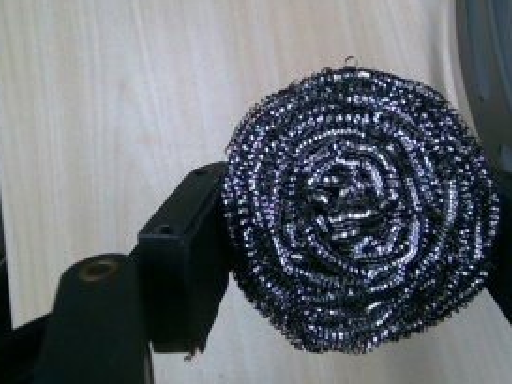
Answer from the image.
Q1. what depth is the round steel-wool scourer at
I need it in inches. Round it.
A1. It's 3 inches away.

Q2. Can I get the width of the round steel-wool scourer (inches)? Round it.
A2. The round steel-wool scourer: about 2 inches.

